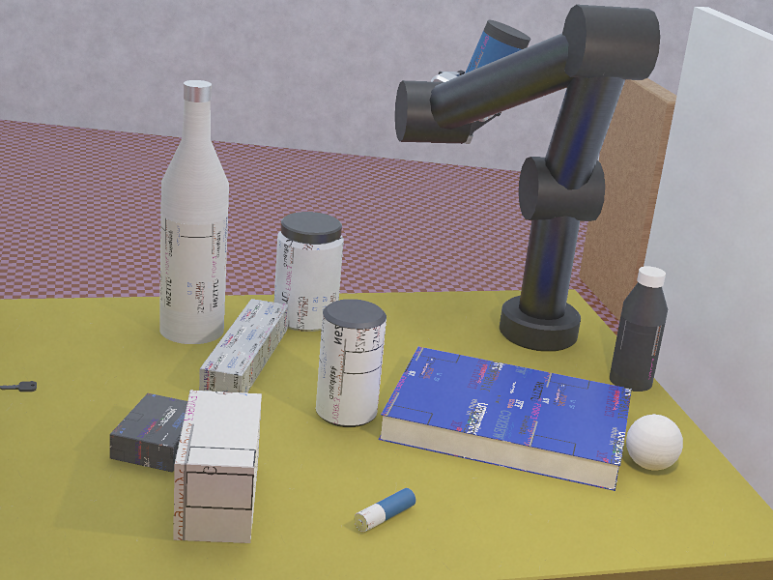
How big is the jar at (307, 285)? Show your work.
Actual size ~ 14.5 cm
Opposite edges: (305, 331), (312, 211)
Size in pixels = sqrt((312 - 305)**2 + (331 - 211)**2) = 120 px
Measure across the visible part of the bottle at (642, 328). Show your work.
Actual size ~ 5.0 cm
Opposite edges: (620, 324), (663, 333)
Size in pixels = sqrt((663 - 620)**2 + (333 - 324)**2) = 44 px
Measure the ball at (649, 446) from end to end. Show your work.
Actual size ~ 5.6 cm
Opposite edges: (635, 461), (674, 422)
Size in pixels = sqrt((674 - 635)**2 + (461 - 422)**2) = 55 px
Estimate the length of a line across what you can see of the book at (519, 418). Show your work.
Actual size ~ 24.4 cm
Opposite edges: (393, 392), (623, 440)
Size in pixels = sqrt((623 - 393)**2 + (440 - 392)**2) = 235 px
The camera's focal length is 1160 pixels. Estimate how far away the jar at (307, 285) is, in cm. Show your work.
Depth = focal length * actual size / size in pixels = 1160 * 14.5 / 120 = 140.2 cm
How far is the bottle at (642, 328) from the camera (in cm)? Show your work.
Depth = focal length * actual size / size in pixels = 1160 * 5.0 / 44 = 131.8 cm
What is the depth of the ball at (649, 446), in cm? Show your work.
Depth = focal length * actual size / size in pixels = 1160 * 5.6 / 55 = 118.1 cm
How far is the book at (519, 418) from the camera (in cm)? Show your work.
Depth = focal length * actual size / size in pixels = 1160 * 24.4 / 235 = 120.4 cm
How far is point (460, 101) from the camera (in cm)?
138.3
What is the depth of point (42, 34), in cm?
448.4
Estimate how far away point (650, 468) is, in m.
1.185
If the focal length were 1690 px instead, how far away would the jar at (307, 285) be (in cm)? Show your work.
Depth = focal length * actual size / size in pixels = 1690 * 14.5 / 120 = 204.2 cm
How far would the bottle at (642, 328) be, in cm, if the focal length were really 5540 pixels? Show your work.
Depth = focal length * actual size / size in pixels = 5540 * 5.0 / 44 = 629.5 cm
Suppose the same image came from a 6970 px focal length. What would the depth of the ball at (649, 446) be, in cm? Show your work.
Depth = focal length * actual size / size in pixels = 6970 * 5.6 / 55 = 709.7 cm
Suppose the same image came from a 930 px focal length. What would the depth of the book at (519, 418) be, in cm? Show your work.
Depth = focal length * actual size / size in pixels = 930 * 24.4 / 235 = 96.6 cm
